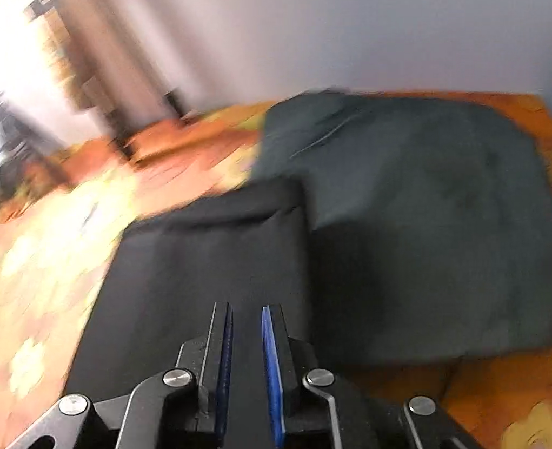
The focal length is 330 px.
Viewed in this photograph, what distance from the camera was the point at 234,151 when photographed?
36.9cm

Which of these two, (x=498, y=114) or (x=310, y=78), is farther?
(x=310, y=78)

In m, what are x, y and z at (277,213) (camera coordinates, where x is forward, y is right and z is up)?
(0.206, 0.001, 0.007)

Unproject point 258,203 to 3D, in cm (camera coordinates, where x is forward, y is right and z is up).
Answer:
(21.4, -1.1, 1.4)

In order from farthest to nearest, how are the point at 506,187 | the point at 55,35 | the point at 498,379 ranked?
the point at 55,35, the point at 506,187, the point at 498,379

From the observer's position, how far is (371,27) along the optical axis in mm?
307

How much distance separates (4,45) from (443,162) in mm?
579

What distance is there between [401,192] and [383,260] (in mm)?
58

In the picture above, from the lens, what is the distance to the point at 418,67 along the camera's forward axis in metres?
0.333

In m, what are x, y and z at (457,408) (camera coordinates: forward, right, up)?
(0.166, 0.120, -0.114)

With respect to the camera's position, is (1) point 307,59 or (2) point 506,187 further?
(1) point 307,59

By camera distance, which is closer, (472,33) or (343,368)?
(343,368)

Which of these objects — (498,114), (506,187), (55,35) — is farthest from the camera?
(55,35)

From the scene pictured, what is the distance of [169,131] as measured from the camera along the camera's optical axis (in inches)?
17.28

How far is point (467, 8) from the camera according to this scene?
0.256 meters

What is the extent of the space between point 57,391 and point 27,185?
1.486 ft

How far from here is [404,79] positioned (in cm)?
35.1

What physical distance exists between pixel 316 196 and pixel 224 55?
235 millimetres

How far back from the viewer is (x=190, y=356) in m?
0.081

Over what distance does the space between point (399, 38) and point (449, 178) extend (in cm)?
19.1

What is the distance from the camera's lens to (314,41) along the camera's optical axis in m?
0.335

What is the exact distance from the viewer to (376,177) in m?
0.245

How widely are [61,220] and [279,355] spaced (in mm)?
436
